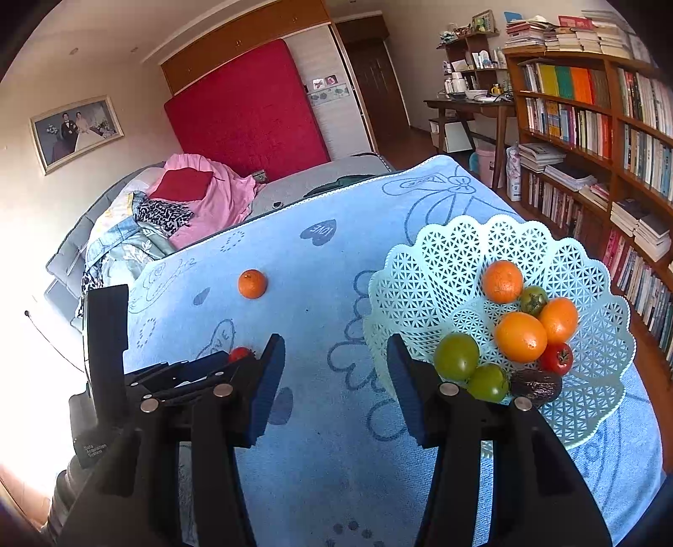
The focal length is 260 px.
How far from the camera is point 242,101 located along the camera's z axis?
2.438 meters

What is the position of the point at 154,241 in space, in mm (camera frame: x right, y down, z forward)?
(-850, -165, 1011)

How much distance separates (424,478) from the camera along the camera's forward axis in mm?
126

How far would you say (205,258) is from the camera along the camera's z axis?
0.487m

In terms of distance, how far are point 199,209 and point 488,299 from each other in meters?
1.583

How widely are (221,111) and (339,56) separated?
5.386 feet

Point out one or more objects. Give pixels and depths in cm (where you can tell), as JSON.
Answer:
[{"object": "pale blue lattice fruit basket", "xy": [442, 268], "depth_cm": 23.0}, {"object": "bookshelf", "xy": [587, 125]}]

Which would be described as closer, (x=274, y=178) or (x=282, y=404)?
(x=282, y=404)

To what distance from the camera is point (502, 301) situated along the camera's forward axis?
191 mm

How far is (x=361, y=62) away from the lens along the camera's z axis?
384.4cm

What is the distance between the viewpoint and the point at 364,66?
12.817 feet

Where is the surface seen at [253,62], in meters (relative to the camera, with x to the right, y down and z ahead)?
(-0.932, -2.490, 2.142)

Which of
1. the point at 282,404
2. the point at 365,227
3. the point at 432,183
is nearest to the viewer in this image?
the point at 282,404

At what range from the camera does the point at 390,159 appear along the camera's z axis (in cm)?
308.2

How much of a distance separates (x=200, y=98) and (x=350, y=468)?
12.089 feet

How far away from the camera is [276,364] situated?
10.6 centimetres

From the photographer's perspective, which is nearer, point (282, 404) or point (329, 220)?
point (282, 404)

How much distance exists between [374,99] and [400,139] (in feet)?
4.638
